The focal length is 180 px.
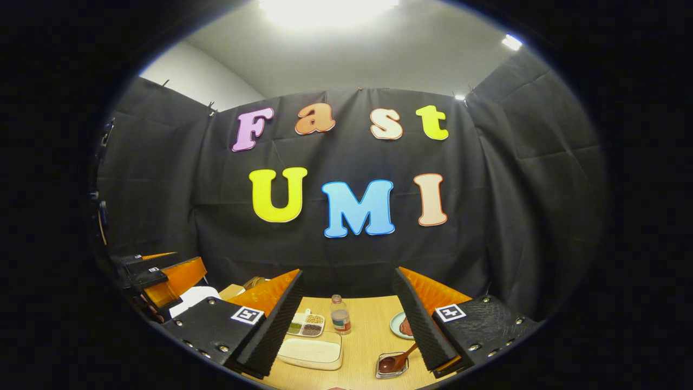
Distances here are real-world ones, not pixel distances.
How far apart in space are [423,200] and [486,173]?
1.674ft

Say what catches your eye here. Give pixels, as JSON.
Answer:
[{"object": "table", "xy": [367, 342]}]

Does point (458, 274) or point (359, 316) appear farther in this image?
point (458, 274)

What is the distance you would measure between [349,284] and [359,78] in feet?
7.74

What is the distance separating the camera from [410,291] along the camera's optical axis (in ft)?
0.32

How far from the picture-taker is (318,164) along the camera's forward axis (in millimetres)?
914

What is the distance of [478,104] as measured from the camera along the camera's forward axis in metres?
0.84

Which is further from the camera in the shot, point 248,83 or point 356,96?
point 248,83

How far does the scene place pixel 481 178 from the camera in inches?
33.31

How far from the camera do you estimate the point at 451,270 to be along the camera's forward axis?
793mm

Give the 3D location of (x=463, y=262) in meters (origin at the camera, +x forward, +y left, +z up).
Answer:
(0.785, -0.663, -0.422)

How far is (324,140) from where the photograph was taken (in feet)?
3.05

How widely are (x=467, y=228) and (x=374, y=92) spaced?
1.17 metres

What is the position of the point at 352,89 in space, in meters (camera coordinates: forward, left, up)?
(0.999, -0.025, 0.855)

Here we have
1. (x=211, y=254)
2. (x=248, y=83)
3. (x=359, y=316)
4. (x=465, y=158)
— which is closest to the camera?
(x=359, y=316)

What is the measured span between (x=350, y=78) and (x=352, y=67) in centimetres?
19.4

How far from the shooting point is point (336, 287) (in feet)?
2.74

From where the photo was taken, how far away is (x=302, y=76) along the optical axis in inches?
65.14
